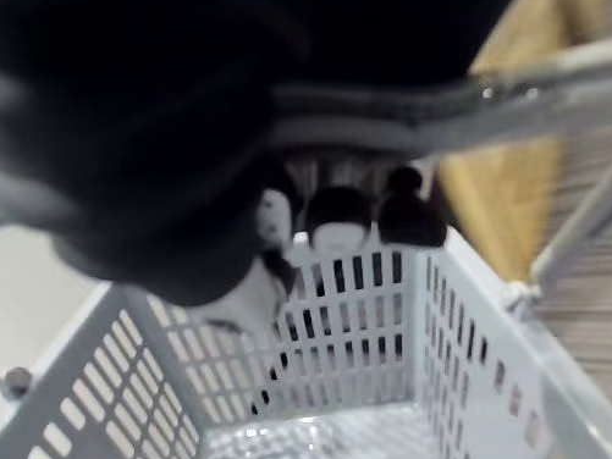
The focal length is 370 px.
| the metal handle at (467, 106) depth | 2.6 inches |
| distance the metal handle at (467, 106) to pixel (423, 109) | 0.3 inches |
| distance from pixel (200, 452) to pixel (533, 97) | 14.3 inches |
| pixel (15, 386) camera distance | 7.1 inches |
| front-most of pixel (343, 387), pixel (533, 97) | pixel (533, 97) |
